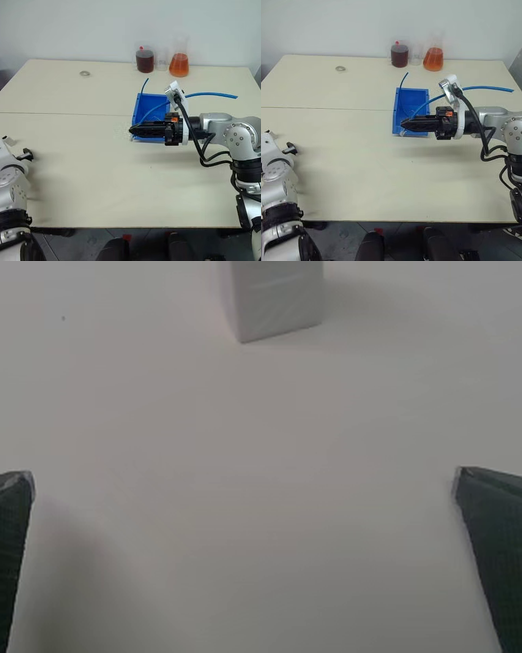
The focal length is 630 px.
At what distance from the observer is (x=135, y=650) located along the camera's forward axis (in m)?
0.102

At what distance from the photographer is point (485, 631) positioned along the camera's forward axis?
105 mm

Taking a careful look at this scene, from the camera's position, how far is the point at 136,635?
0.103m

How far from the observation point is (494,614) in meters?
0.091

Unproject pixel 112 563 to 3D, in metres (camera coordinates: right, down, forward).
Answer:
(-0.027, 0.019, 0.110)

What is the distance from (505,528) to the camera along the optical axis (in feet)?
0.296

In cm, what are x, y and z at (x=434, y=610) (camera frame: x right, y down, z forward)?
(2.8, 2.5, 10.7)

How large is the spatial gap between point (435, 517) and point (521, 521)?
1.19 inches

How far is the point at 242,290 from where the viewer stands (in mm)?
136

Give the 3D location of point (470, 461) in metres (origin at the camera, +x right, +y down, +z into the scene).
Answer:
(0.040, 0.001, 0.124)

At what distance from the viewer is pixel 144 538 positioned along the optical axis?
4.46 inches

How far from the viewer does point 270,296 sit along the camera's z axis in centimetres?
13.9

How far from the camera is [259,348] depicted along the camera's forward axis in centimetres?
14.8
